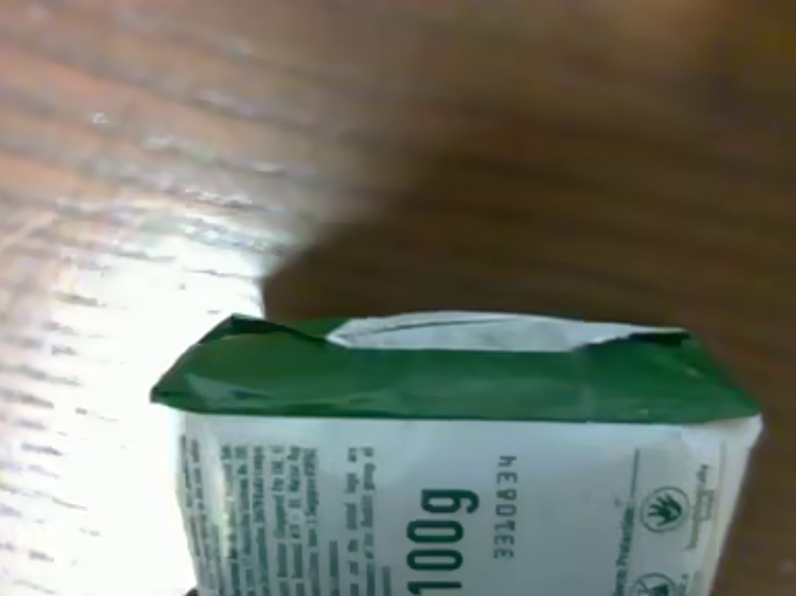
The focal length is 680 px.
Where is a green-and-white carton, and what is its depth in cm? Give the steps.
Location: (463, 469)
Edge pixels: (186, 526), (728, 526)
Size in pixels = 728 − 186 = 542 px
Real size ≈ 5.2 cm
Depth = focal length × real size ÷ size in pixels = 680 × 5.2 ÷ 542 = 6.5 cm
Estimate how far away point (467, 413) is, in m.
0.060
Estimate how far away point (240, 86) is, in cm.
7.6
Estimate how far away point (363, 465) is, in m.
0.061
